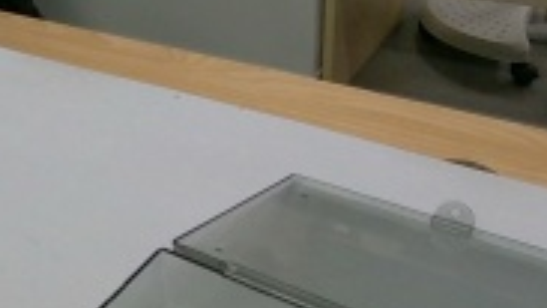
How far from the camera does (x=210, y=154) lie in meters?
0.404

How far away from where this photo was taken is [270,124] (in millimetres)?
432

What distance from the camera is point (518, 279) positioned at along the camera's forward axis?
315 millimetres

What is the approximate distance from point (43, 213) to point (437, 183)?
0.223 meters

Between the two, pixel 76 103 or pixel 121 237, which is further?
pixel 76 103

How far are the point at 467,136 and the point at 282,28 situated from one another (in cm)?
119.6

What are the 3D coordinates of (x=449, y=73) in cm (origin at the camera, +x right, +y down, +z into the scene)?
(46.8, -21.4, 184.0)

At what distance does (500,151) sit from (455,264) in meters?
0.142

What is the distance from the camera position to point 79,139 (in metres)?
0.418

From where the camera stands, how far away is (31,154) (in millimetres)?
405

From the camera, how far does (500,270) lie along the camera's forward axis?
0.320 m

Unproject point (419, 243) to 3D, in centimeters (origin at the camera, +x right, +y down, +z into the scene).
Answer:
(7.2, 4.5, 33.3)

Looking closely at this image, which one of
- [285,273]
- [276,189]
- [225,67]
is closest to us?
[285,273]

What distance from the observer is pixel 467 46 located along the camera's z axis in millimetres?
1821

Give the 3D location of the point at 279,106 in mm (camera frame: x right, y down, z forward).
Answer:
(3, -35, 489)

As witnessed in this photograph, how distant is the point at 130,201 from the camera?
364mm

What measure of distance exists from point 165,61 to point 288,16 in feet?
3.503

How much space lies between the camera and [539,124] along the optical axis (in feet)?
5.294

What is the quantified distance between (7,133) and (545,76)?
5.419ft

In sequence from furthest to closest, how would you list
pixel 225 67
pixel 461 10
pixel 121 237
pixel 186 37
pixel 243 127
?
pixel 461 10, pixel 186 37, pixel 225 67, pixel 243 127, pixel 121 237

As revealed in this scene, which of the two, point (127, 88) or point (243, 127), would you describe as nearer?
point (243, 127)

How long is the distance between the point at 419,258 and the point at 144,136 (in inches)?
7.63

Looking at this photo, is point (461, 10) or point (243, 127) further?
point (461, 10)
